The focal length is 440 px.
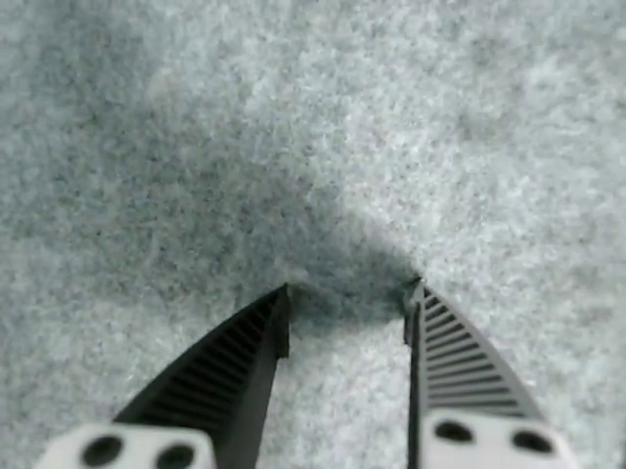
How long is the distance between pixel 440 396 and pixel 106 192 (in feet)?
0.33

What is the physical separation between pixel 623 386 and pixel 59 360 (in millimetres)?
163

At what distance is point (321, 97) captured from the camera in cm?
11.1

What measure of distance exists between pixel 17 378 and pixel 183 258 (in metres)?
0.07

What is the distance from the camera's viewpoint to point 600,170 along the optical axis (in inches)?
4.27

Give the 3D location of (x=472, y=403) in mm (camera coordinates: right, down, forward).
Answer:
(28, 30, 79)

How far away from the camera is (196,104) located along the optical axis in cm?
11.5

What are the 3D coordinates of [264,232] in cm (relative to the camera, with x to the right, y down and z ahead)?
(-1.3, -0.1, 11.8)

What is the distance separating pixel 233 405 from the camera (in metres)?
0.08

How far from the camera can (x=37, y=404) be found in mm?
140

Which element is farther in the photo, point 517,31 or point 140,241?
point 140,241

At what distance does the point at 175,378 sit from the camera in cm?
8.7

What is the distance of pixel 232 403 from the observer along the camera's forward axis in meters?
0.08

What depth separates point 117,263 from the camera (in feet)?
0.42

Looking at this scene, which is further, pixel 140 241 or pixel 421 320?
pixel 140 241

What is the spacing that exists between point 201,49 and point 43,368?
107mm

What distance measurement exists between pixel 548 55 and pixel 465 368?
2.97 inches

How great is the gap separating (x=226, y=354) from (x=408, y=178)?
0.06m

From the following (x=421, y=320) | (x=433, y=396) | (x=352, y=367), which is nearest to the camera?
(x=433, y=396)

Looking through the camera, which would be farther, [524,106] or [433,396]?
[524,106]

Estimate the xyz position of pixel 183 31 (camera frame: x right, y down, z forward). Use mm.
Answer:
(-33, -51, 112)

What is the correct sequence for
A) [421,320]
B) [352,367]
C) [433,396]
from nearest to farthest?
[433,396] → [421,320] → [352,367]

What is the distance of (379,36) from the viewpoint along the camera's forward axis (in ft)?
0.35
